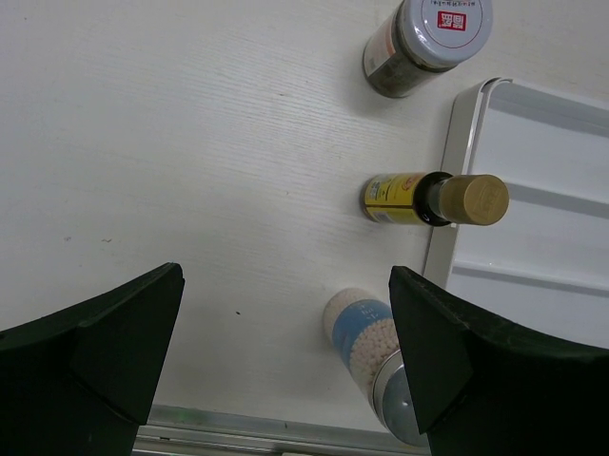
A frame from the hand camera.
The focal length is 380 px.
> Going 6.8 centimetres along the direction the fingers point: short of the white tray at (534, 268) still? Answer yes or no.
yes
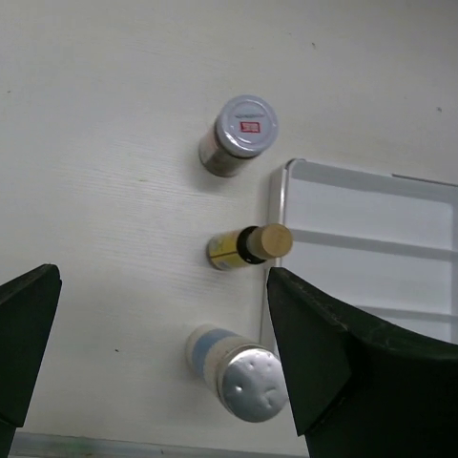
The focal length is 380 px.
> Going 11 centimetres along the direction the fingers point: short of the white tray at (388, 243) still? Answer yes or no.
yes
